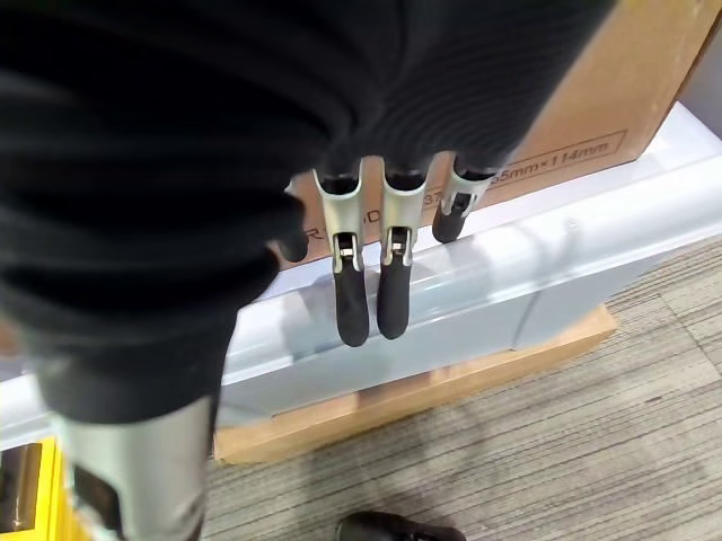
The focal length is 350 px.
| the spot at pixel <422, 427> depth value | 0.679 metres. |
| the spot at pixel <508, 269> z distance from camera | 0.193 metres. |
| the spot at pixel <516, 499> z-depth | 0.609 metres. |
